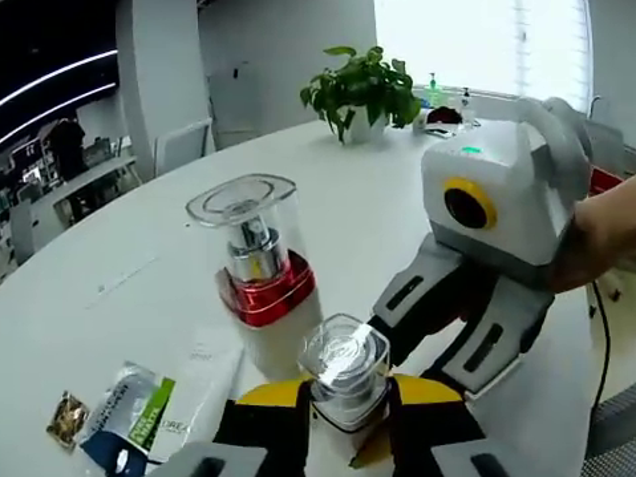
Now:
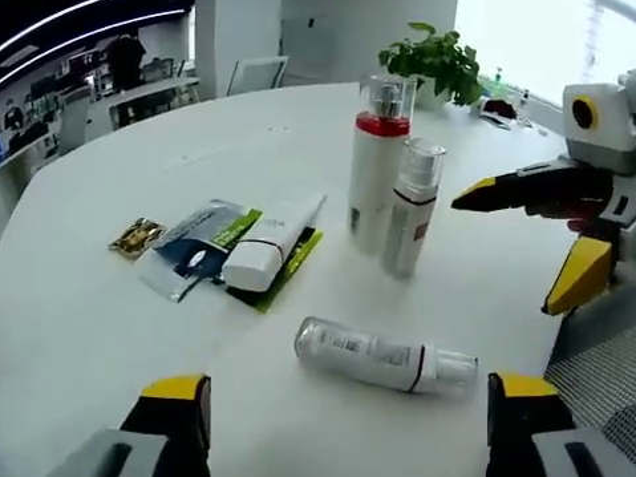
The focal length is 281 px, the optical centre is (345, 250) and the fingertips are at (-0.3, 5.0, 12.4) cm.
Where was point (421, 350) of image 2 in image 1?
out of view
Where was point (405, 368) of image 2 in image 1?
out of view
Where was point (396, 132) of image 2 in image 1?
[274, 315]
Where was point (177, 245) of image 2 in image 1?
[99, 440]
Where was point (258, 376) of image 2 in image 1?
out of view
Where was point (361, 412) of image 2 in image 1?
out of view
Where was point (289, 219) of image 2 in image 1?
[204, 394]
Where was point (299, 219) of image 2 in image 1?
[216, 392]
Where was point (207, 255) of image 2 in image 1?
[130, 456]
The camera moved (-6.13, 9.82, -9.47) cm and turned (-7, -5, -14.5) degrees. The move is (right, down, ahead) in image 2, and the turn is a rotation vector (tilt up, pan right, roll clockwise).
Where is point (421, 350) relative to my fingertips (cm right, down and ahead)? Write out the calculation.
Match in image 1: out of view, so can't triangulate
Estimated depth ≈ 17.2 cm
Right of the camera ≈ 5.0 cm
Down from the camera ≈ 6.5 cm
Offset = (right, down, depth) − fingertips = (5.0, 6.5, 17.2) − (-0.3, 5.0, 12.4) = (5.3, 1.5, 4.8) cm
Between the fingers? no
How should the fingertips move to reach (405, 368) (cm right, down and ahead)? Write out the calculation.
Match in image 1: out of view, so can't triangulate
Estimated depth ≈ 16.2 cm
Right of the camera ≈ 3.8 cm
Down from the camera ≈ 7.4 cm
Offset = (right, down, depth) − fingertips = (3.8, 7.4, 16.2) − (-0.3, 5.0, 12.4) = (4.1, 2.4, 3.8) cm
Between the fingers? no
